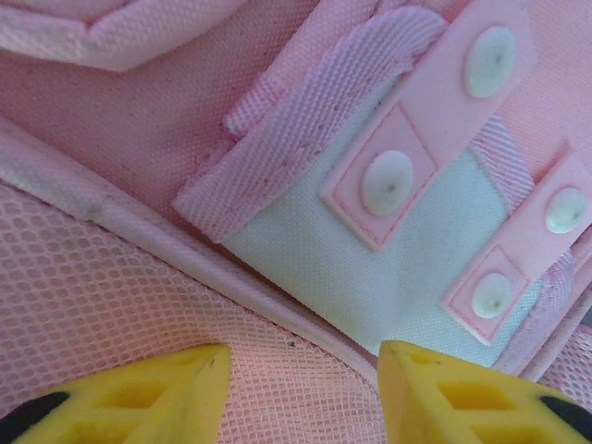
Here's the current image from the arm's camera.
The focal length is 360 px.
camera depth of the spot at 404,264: 3.6 inches
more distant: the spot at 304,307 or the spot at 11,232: the spot at 304,307
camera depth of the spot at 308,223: 3.0 inches
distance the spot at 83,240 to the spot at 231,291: 1.2 inches
